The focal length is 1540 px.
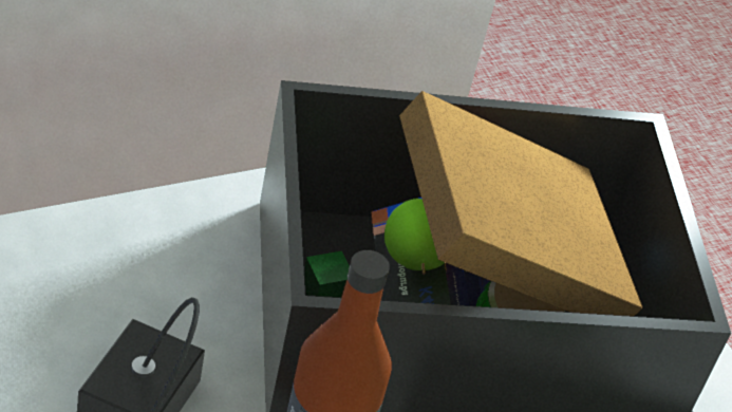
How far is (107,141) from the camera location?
182.7 cm

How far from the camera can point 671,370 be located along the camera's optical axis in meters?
1.411

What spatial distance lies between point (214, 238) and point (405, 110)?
0.838 feet

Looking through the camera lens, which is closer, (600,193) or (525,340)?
(525,340)

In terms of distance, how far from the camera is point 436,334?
1.352 meters

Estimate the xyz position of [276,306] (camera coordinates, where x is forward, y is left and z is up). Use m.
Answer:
(1.421, 0.083, -0.093)

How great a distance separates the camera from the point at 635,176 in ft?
5.335

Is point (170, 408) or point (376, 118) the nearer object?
point (170, 408)

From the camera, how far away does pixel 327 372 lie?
1.227 m

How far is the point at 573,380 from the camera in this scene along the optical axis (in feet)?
4.632

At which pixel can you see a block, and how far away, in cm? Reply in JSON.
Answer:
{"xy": [325, 275], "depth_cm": 152.5}

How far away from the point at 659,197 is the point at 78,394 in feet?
1.993

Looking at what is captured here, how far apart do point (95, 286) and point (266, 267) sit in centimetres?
16.9

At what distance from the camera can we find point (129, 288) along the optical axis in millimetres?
1524

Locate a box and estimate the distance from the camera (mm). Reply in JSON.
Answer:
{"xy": [514, 211], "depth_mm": 1420}

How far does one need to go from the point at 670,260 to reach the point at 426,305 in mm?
302

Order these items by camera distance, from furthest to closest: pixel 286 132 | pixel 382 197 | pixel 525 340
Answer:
pixel 382 197 → pixel 286 132 → pixel 525 340

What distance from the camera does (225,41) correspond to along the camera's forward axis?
1.795 metres

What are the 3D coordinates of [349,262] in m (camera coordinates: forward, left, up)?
(1.596, 0.018, -0.059)

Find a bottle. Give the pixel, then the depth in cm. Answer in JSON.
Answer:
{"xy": [340, 378], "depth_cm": 122.6}
